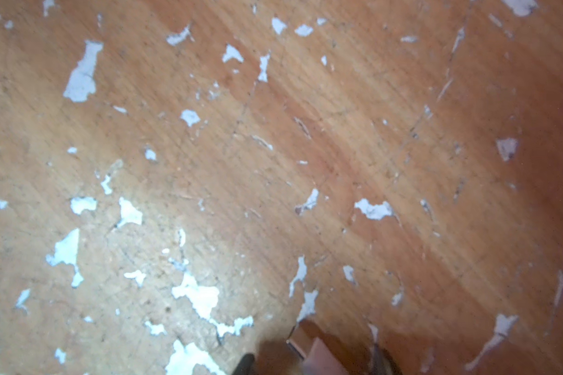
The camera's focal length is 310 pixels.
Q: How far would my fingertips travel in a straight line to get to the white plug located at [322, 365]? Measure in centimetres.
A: 0.4 cm
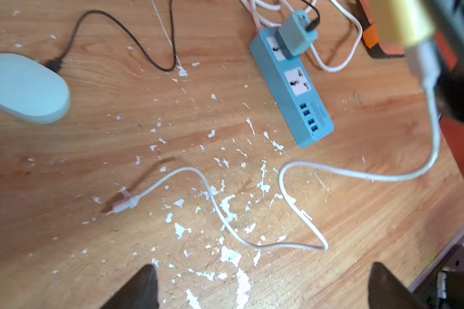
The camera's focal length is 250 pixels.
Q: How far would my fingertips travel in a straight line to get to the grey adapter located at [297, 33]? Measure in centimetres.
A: 27.6 cm
